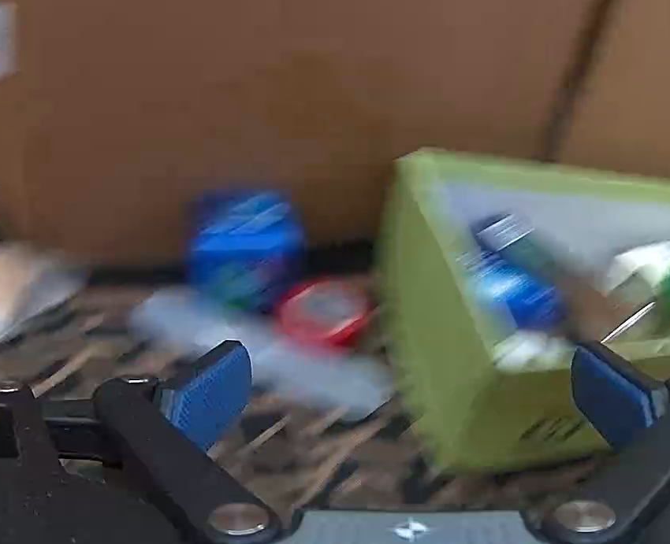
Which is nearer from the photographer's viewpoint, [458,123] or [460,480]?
[460,480]

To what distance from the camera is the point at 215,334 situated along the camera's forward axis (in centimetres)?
29.7

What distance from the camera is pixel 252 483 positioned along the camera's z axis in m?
0.233

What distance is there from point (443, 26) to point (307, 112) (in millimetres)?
96

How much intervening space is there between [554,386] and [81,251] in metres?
0.285

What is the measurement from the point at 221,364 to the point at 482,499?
167 millimetres

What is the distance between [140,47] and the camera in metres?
0.285

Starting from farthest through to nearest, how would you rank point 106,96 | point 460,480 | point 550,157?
point 550,157 → point 106,96 → point 460,480

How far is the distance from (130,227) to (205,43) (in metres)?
0.124

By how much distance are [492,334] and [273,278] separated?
0.140 m

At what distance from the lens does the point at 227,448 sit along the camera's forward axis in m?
0.247

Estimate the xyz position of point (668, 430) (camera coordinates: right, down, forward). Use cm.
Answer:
(5.0, 2.6, 7.7)

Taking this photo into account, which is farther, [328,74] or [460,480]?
[328,74]

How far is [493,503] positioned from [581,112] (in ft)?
0.891

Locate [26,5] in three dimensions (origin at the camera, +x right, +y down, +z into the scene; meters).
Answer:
(-0.167, -0.131, 0.252)

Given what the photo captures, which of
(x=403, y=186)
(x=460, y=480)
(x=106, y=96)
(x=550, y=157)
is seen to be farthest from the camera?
(x=550, y=157)

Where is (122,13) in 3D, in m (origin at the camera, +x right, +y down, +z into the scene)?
(-0.115, -0.130, 0.271)

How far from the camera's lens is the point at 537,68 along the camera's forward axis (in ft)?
1.156

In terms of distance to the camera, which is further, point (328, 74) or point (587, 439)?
point (328, 74)

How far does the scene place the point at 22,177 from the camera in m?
0.312

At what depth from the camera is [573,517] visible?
0.188 feet

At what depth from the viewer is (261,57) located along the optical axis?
1.006 ft

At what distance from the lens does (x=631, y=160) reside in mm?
404
